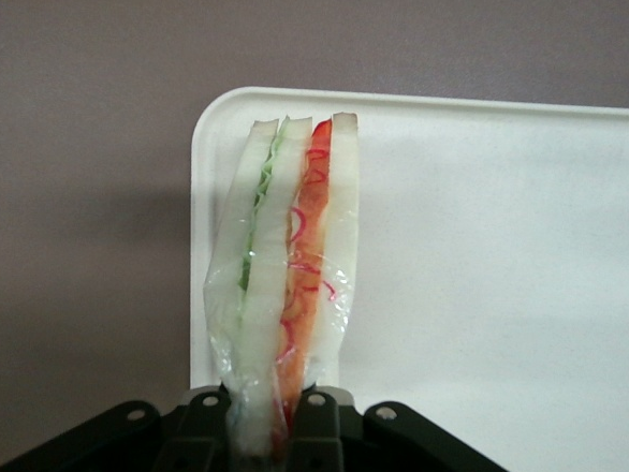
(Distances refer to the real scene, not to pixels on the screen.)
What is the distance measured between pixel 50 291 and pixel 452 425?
0.27 meters

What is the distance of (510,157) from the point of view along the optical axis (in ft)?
0.76

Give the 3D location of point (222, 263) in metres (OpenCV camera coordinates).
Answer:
(-0.035, 0.010, 0.156)

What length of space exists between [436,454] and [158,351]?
21.2cm

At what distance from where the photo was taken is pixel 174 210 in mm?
245

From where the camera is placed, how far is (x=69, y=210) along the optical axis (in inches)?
9.75

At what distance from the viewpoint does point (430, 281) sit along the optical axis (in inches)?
9.66

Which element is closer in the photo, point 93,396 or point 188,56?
point 188,56

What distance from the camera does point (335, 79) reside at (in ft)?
0.74

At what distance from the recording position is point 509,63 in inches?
8.72

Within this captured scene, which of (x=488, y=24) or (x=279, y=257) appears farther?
(x=488, y=24)

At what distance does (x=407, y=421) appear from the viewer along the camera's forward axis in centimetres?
10.7

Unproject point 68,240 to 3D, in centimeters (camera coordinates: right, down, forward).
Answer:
(-15.1, 0.3, 25.1)

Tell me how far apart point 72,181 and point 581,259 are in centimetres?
30.0

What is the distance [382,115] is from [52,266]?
220 millimetres

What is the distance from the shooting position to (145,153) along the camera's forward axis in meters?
0.24

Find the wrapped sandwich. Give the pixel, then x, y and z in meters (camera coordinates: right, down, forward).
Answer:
(282, 294), at (-0.011, 0.020, 0.144)

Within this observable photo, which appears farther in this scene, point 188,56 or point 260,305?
point 188,56
